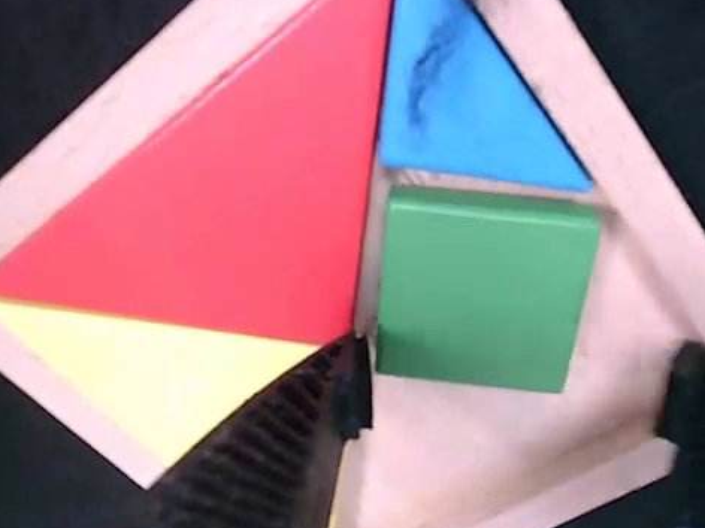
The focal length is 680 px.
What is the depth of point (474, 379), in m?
0.126
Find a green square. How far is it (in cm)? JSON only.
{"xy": [487, 272], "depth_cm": 11.5}
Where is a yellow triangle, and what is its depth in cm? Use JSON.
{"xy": [168, 381], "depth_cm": 13.5}
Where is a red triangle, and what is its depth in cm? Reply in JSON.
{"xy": [224, 227], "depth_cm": 11.8}
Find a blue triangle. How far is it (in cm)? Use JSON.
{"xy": [460, 112], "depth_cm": 10.4}
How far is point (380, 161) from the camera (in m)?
0.114
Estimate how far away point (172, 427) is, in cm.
14.0
